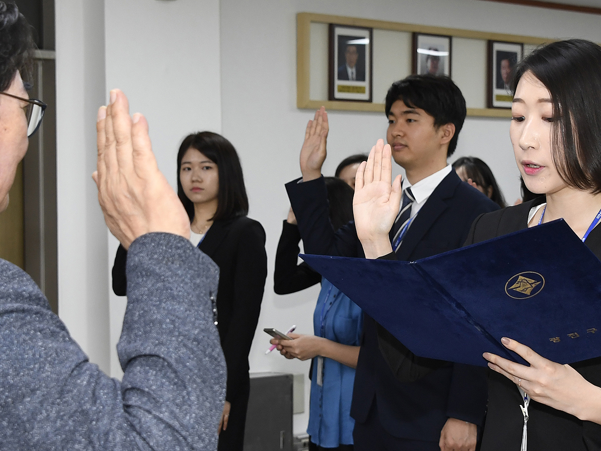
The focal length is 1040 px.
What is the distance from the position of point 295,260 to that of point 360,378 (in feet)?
3.05

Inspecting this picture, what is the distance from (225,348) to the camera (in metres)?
3.43

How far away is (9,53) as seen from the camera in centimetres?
118

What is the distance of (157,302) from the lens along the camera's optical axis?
105 cm

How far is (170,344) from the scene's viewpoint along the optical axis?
3.39 ft

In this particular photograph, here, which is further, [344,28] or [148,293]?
[344,28]

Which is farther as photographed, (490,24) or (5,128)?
(490,24)

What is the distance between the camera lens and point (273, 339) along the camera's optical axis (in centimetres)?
365

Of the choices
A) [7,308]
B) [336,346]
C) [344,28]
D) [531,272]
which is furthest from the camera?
[344,28]

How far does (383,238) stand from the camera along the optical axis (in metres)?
1.90

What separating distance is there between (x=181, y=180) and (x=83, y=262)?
1664 millimetres

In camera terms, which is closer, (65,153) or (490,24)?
(65,153)

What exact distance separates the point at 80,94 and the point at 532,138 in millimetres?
3883

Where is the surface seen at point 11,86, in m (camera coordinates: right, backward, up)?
(-0.32, -1.19, 0.15)

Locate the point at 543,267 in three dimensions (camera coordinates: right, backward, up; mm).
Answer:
(331, -1395, -57)

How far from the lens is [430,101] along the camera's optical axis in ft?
10.4

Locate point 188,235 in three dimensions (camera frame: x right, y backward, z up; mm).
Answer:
(-120, -1137, -11)

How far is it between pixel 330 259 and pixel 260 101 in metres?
4.45

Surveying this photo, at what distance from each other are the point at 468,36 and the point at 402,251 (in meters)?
4.17

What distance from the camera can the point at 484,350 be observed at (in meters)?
1.62

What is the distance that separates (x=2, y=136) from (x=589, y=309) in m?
0.80

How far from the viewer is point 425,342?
1.72 metres

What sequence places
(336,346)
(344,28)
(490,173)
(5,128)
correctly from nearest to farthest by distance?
(5,128) < (336,346) < (490,173) < (344,28)
